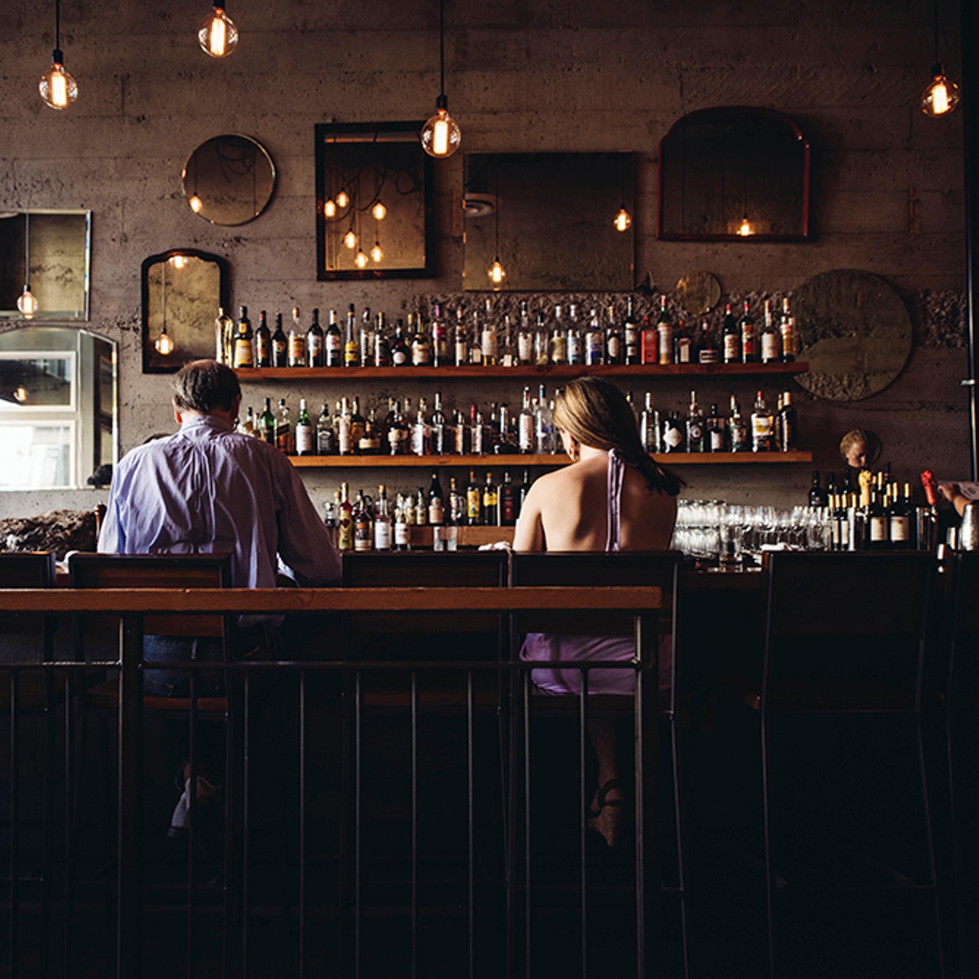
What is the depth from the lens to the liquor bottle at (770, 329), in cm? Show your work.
Edge pixels: (769, 297), (769, 362)
True span across the line of sight ≈ 34.2 cm
Span in the image = 362 - 297 = 65 px
Focal length ≈ 890 px
Depth = focal length * true span / span in the image = 890 * 34.2 / 65 = 468.3 cm
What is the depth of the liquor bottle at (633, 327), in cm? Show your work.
Edge pixels: (631, 298), (632, 364)
True span across the line of sight ≈ 36.3 cm
Span in the image = sqrt((632 - 631)^2 + (364 - 298)^2) = 66 px
Depth = focal length * true span / span in the image = 890 * 36.3 / 66 = 489.5 cm
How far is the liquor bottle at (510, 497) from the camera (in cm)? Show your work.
Edge pixels: (508, 469), (508, 526)
True span across the line of sight ≈ 31.4 cm
Span in the image = 526 - 469 = 57 px
Depth = focal length * true span / span in the image = 890 * 31.4 / 57 = 490.3 cm
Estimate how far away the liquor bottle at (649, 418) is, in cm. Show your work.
Edge pixels: (649, 391), (651, 453)
True span across the line of sight ≈ 34.1 cm
Span in the image = sqrt((651 - 649)^2 + (453 - 391)^2) = 62 px
Depth = focal length * true span / span in the image = 890 * 34.1 / 62 = 489.5 cm
